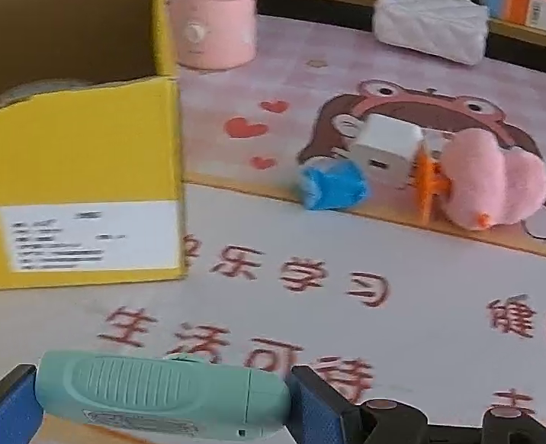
Input: How far is the mint-green gadget seen at (161, 394) located from the counter seen at (485, 284) in centimeters? Answer in a sentence.
Output: The straight-line distance between the mint-green gadget seen at (161, 394) and the counter seen at (485, 284) is 24.9 centimetres.
Input: How far back from the lens is the spot at (463, 255) in centimeters? Answer in a sentence.
Output: Seen from the camera, the spot at (463, 255) lies at a depth of 33.4 centimetres.
Input: Compute the depth of the spot at (62, 188) in camera coordinates. I need it in centimeters. Answer in a sentence.
Output: The spot at (62, 188) is at a depth of 24.9 centimetres.
